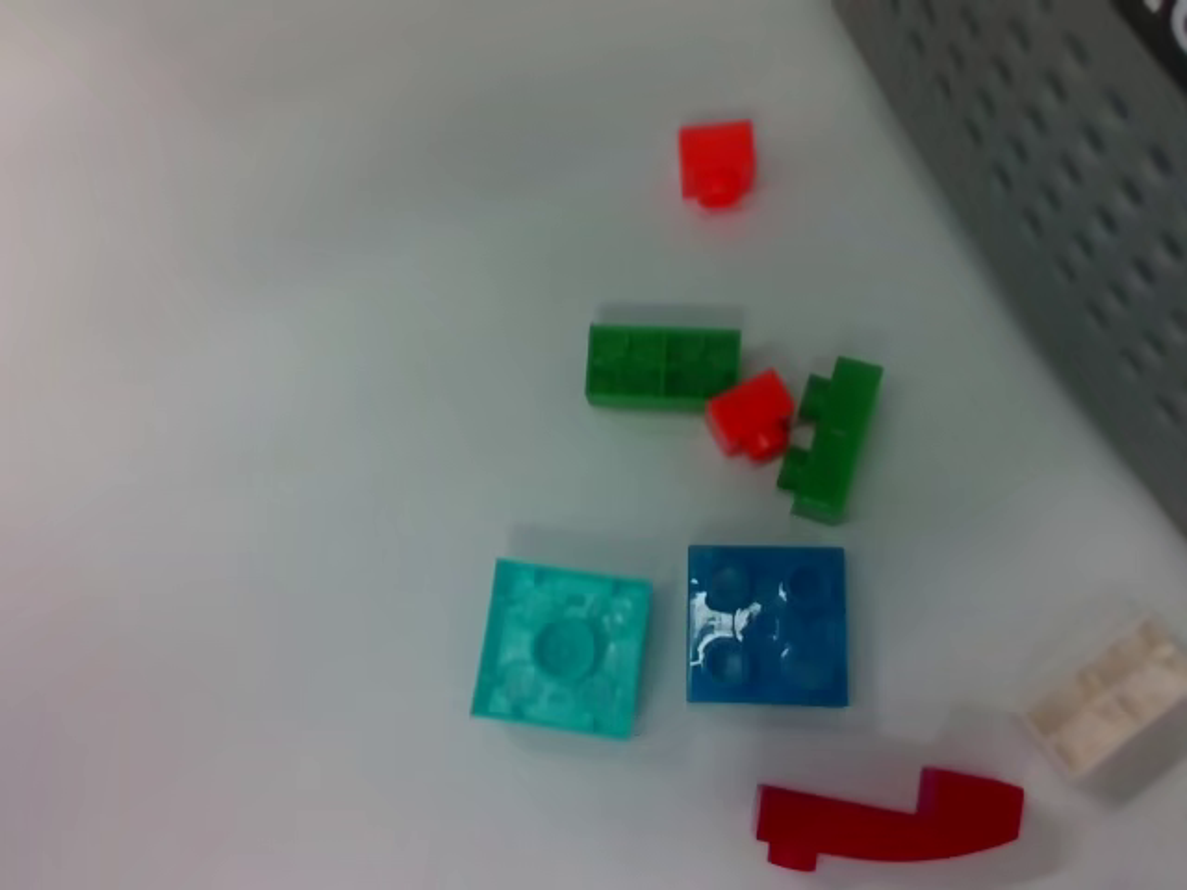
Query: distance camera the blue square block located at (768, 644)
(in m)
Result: Around 0.219 meters.
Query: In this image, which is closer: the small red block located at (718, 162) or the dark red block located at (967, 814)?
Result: The dark red block.
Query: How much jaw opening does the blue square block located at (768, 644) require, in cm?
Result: Around 3.0 centimeters.
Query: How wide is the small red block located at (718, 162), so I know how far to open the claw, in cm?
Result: Around 1.6 centimeters.
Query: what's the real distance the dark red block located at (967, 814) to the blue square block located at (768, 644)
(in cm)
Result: Around 4.7 centimeters.
